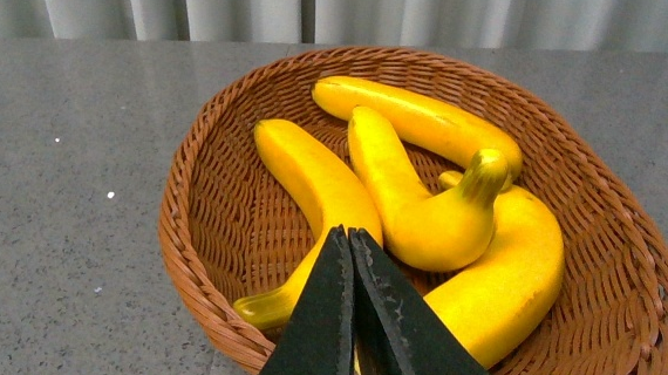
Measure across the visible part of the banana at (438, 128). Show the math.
Physical span ~ 17.4 cm
Edge pixels: (318, 80), (521, 162)
Span in the image = sqrt((521 - 318)**2 + (162 - 80)**2) = 219 px
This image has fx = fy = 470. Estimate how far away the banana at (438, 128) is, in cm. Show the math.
Depth = focal length * physical span / span in the image = 470 * 17.4 / 219 = 37.3 cm
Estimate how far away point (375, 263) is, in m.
0.084
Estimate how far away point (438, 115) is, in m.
0.359
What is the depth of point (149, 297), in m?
0.271
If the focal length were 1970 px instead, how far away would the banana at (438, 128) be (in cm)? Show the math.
Depth = focal length * physical span / span in the image = 1970 * 17.4 / 219 = 156.5 cm
